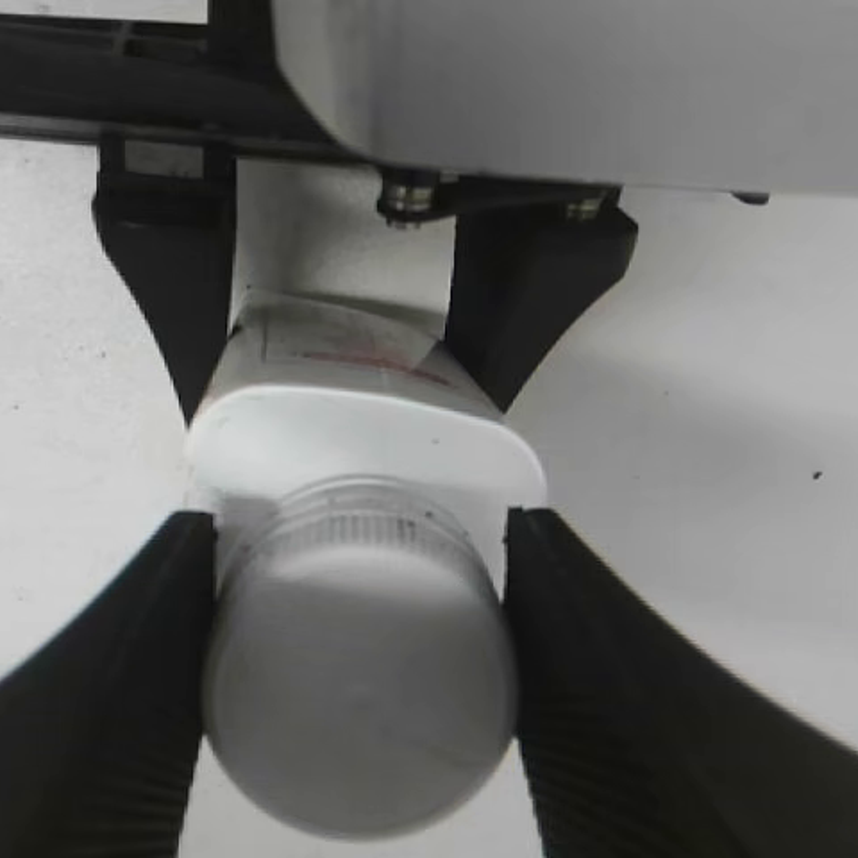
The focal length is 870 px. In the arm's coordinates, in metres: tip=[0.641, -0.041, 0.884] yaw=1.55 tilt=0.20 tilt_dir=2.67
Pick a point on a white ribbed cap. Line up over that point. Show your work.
White ribbed cap: pixel (358, 687)
Where the gripper would land: (364, 580)
Error right in the picture ≈ -0.003 m
Error up in the picture ≈ -0.005 m
Picture right, in the arm's axes = (cos(yaw), sin(yaw)) = (cos(1.55), sin(1.55)) = (0.021, 1.000)
Picture up, in the arm's axes = (-sin(yaw), cos(yaw)) = (-1.000, 0.021)
Move = error right × picture right + error up × picture up = -0.003 × (0.021, 1.000) + (-0.005) × (-1.000, 0.021) = (0.005, -0.003) m
New position = tip + move = (0.641, -0.041) + (0.005, -0.003) = (0.646, -0.044) m
Distance to move = √(0.005² + (-0.003)²) = 0.006 m
Lined up to begin with (within 0.02 m)? 0.006 < 0.02, so yes
